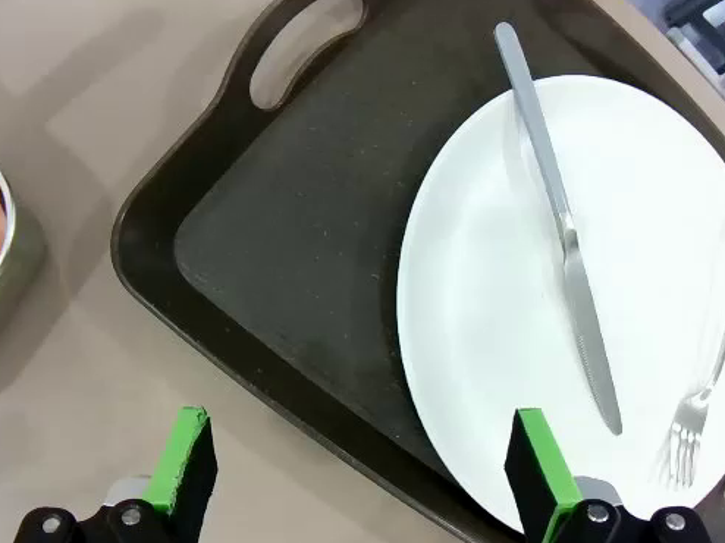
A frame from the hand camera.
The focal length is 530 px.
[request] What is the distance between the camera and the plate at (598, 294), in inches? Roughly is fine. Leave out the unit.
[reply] 10
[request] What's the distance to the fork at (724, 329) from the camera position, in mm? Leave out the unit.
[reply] 276
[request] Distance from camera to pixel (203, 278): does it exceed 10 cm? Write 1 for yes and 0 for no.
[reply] 1
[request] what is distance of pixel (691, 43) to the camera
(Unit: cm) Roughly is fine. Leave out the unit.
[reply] 135
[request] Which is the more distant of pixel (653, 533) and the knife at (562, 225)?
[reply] knife at (562, 225)
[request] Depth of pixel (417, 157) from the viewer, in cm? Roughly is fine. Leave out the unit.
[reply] 27
